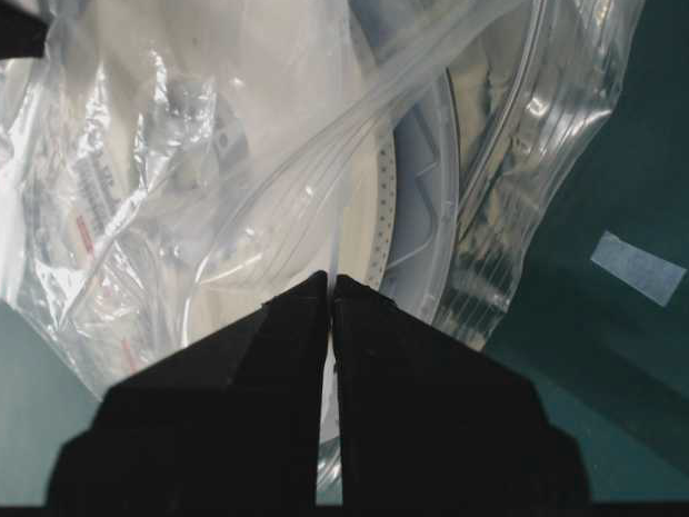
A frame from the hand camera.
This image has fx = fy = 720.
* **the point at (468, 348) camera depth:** 10.0 centimetres
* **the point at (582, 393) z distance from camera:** 14.8 centimetres
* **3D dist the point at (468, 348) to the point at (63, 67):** 19.9 centimetres
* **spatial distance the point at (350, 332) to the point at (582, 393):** 6.1 centimetres
